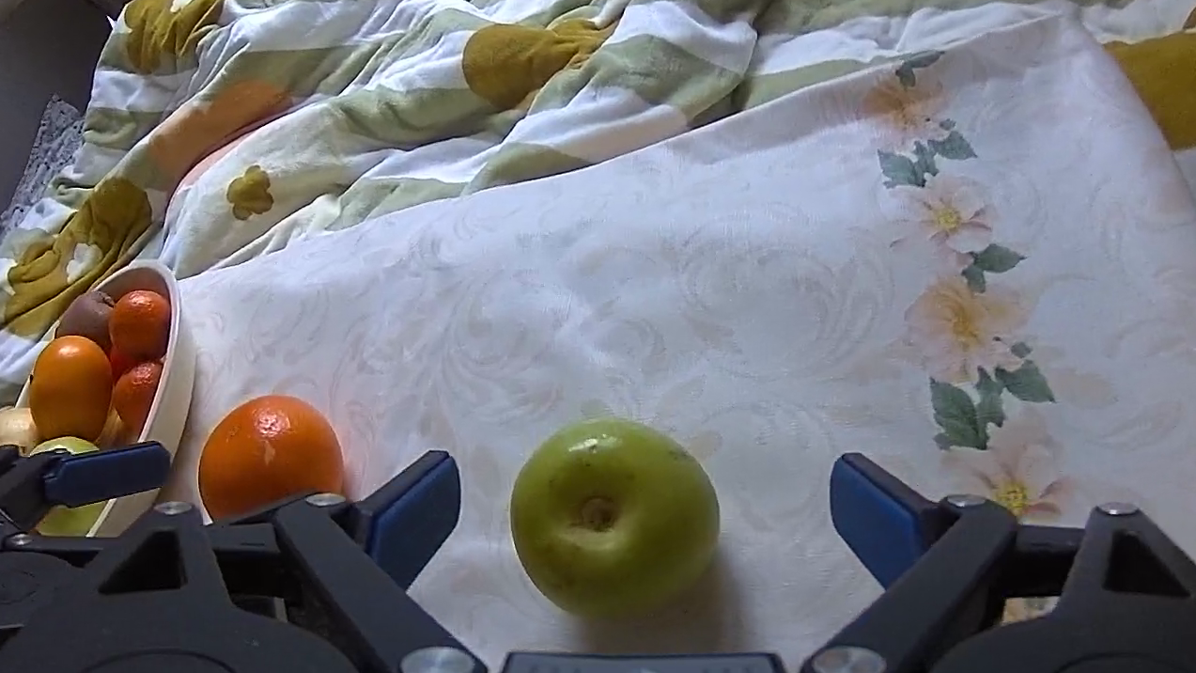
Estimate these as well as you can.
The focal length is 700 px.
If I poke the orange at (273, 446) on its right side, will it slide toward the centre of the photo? no
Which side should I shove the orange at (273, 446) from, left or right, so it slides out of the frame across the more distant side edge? left
